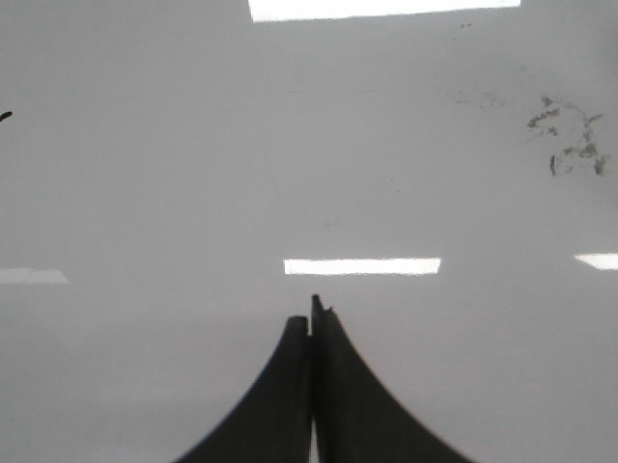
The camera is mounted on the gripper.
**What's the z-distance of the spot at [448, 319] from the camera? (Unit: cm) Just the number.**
31.9

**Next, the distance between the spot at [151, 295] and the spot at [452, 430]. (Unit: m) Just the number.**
0.219

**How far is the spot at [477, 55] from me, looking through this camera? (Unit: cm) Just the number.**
34.2

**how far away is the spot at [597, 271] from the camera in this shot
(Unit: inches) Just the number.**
12.6

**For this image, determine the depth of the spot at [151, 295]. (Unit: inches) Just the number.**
13.0

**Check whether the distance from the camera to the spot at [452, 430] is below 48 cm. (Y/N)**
Y.

